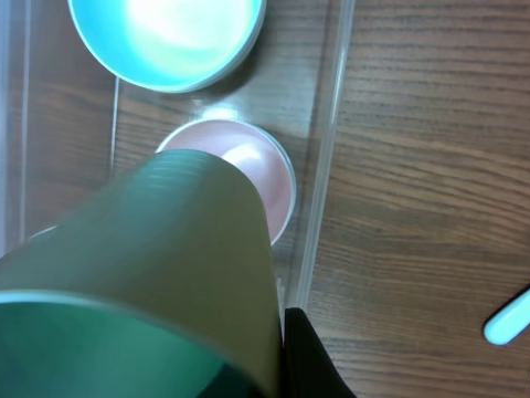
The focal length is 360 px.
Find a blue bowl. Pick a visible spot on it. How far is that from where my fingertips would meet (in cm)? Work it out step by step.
Where the fingertips would meet: pixel (273, 329), depth ≈ 9.5 cm
Blue bowl: pixel (170, 43), depth ≈ 25.5 cm
Ahead = object depth - fingertip depth = 25.5 - 9.5 = 16.0 cm
Right of the fingertips ≈ -7.4 cm
Down from the fingertips ≈ -14.5 cm
Distance = √(ahead² + right² + down²) = √(16.0² + (-7.4)² + (-14.5)²) = 22.8 cm
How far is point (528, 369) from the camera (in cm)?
28.4
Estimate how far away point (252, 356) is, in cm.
6.4
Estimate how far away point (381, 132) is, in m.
0.27
